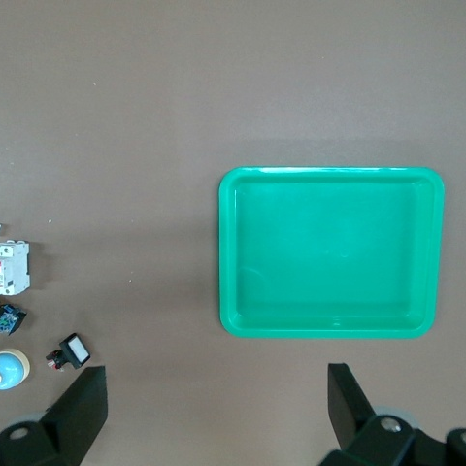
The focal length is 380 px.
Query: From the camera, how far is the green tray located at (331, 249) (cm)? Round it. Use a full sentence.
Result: The estimated depth of the green tray located at (331, 249) from the camera is 59 centimetres.
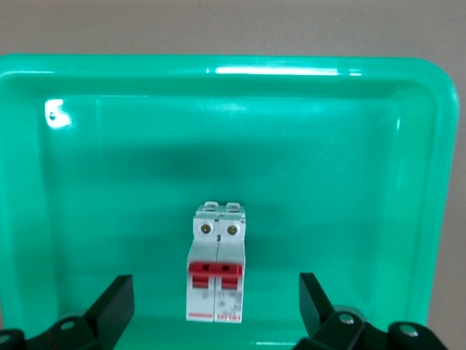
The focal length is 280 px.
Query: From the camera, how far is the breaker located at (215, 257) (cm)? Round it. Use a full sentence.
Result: The estimated depth of the breaker located at (215, 257) from the camera is 17 centimetres.
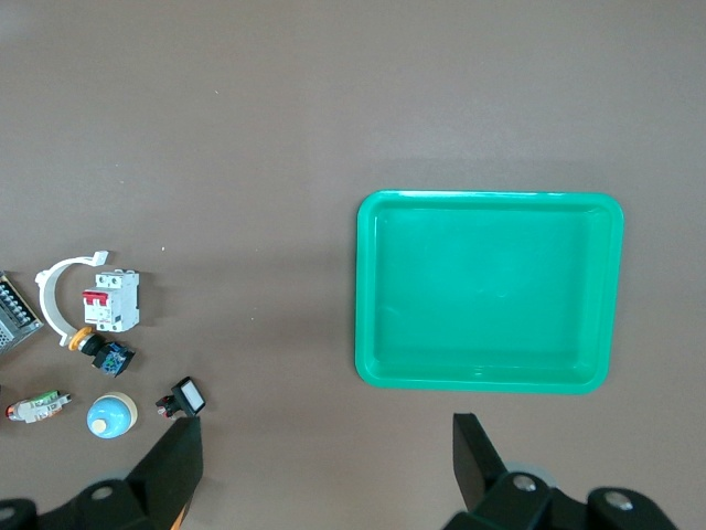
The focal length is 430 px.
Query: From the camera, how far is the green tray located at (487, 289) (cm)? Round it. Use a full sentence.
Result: The estimated depth of the green tray located at (487, 289) from the camera is 58 centimetres.
